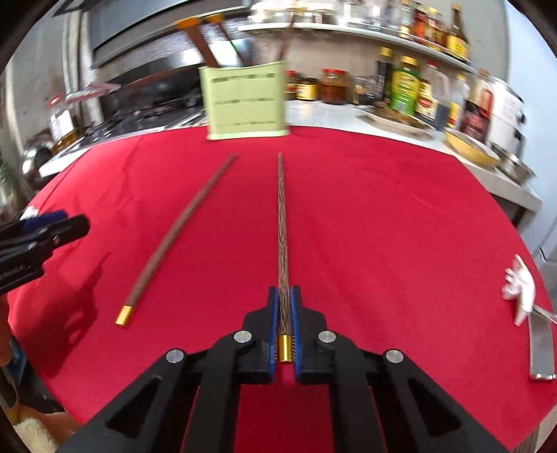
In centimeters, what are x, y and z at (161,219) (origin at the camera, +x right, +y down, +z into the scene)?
(-11.6, -0.9, 19.7)

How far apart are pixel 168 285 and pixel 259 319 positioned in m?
0.089

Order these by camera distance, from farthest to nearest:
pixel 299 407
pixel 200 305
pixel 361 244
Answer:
pixel 361 244 → pixel 200 305 → pixel 299 407

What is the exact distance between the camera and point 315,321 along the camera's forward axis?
0.285 feet

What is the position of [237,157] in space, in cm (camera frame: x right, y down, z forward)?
(-5.7, -9.7, 29.4)

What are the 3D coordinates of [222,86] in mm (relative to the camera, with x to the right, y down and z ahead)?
(-90, -228, 297)

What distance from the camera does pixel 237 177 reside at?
0.251m

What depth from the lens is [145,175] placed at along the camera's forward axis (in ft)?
0.897

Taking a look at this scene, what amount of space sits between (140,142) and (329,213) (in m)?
0.462

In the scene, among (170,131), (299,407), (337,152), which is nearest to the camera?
(299,407)

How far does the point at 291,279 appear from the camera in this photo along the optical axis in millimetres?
146

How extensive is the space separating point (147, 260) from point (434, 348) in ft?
0.735

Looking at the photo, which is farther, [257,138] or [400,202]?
[257,138]

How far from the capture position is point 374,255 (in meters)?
0.159

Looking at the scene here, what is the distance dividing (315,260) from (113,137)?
2.343 feet

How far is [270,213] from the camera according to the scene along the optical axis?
199 mm

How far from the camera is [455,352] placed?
9.3 cm

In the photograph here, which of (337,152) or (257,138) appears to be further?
(257,138)

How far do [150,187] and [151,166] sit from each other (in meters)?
0.077

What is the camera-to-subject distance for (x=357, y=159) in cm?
29.2

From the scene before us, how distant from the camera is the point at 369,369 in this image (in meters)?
0.060

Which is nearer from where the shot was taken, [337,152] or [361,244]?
[361,244]

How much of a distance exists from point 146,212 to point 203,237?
8.8cm
